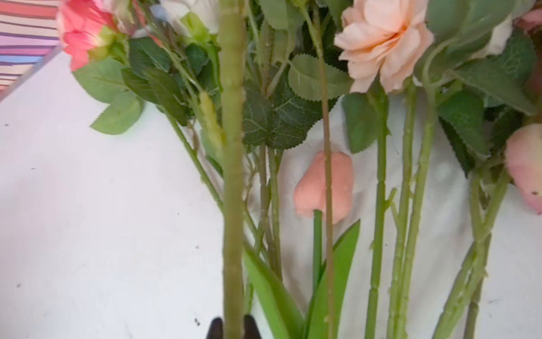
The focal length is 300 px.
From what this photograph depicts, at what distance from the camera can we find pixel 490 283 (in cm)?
18.6

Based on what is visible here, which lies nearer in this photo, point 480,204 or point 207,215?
point 480,204

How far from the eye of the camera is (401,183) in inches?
7.91

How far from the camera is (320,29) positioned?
20.0 cm

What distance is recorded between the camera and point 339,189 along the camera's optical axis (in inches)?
7.66

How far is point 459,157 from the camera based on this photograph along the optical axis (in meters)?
0.197

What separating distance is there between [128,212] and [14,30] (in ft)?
0.881

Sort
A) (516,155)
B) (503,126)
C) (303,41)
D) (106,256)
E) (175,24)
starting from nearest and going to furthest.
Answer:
1. (516,155)
2. (503,126)
3. (303,41)
4. (175,24)
5. (106,256)

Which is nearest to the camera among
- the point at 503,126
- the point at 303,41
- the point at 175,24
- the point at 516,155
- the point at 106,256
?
the point at 516,155

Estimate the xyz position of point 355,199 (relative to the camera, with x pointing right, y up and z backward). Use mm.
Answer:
(54, -18, -211)

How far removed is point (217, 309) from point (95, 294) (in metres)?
0.118

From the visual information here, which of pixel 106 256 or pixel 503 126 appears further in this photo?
pixel 106 256

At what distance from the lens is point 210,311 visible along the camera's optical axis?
0.731 ft

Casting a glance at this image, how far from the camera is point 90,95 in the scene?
0.917 feet

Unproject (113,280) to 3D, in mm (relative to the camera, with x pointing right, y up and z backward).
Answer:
(-137, -90, -249)

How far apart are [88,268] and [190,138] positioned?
146 millimetres

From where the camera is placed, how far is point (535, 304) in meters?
0.180

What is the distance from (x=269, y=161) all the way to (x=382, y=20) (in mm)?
103

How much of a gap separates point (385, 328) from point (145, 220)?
0.190 metres

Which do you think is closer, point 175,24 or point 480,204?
point 480,204

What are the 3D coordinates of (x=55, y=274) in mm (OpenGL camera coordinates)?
(-206, -94, -266)

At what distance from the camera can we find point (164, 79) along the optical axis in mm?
230

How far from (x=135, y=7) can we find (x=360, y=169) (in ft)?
0.716
